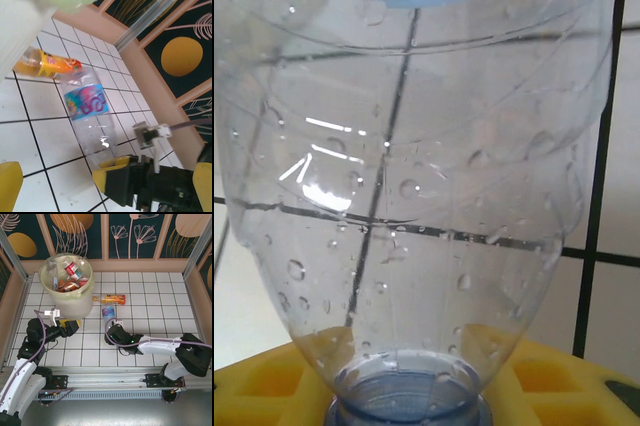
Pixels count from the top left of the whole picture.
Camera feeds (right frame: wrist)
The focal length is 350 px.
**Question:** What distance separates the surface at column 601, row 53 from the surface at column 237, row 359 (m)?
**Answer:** 0.235m

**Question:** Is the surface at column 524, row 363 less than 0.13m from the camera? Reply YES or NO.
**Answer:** YES

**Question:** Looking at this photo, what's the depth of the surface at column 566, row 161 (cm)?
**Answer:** 15.1cm

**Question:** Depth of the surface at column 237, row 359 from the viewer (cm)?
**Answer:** 18.3cm

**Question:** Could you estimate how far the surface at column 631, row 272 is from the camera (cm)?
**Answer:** 13.6cm

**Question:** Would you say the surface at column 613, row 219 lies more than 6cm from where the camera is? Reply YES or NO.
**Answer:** YES

